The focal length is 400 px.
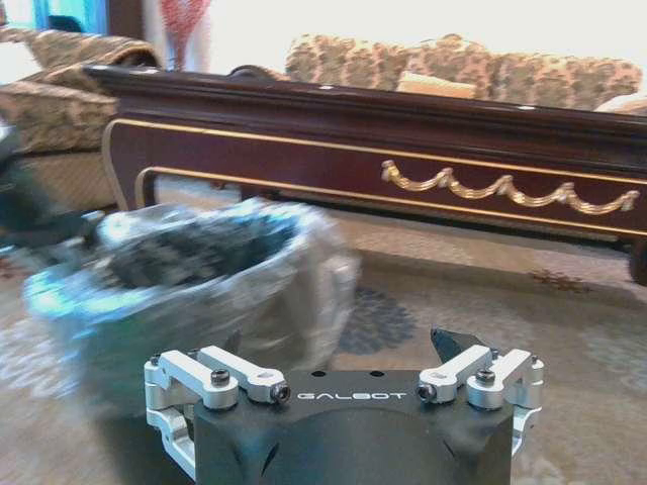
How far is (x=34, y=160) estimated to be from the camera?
1.182 metres

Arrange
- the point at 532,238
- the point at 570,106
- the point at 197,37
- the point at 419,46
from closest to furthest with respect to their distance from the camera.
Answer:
1. the point at 532,238
2. the point at 570,106
3. the point at 419,46
4. the point at 197,37

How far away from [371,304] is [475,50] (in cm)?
202.5

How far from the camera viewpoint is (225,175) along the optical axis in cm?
84.1

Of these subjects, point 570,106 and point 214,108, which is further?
point 570,106

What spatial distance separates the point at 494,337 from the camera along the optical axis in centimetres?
94.6

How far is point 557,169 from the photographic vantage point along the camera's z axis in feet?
2.367

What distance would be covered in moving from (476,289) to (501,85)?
1.657 metres

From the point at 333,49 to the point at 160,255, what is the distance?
2.386m

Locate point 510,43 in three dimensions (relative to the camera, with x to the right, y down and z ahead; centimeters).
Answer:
(123.4, -129.9, 252.3)

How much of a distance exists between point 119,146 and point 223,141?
243 millimetres

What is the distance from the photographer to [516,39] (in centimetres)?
251.1

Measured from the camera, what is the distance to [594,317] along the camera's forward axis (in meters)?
1.116

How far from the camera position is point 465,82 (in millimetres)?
2351

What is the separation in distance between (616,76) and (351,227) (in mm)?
1804

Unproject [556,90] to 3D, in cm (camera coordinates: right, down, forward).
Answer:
(136.6, -89.0, 224.7)

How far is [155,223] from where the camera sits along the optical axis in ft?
1.396

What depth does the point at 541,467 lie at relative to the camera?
1.912ft

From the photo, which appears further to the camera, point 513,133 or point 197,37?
point 197,37

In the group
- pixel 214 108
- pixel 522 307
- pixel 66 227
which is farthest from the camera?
pixel 522 307

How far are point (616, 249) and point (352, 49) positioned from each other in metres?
1.821

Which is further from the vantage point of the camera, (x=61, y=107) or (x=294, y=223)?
(x=61, y=107)

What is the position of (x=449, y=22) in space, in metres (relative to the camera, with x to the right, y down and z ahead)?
(0.852, -1.450, 2.551)
